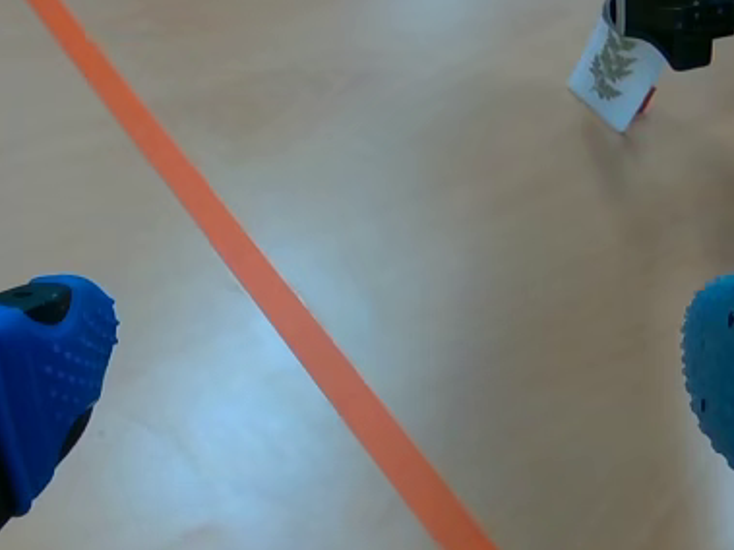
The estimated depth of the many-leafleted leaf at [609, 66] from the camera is 48 cm.
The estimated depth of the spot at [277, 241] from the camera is 38 cm.
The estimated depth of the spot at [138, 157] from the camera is 40 cm.
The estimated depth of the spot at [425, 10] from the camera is 54 cm.
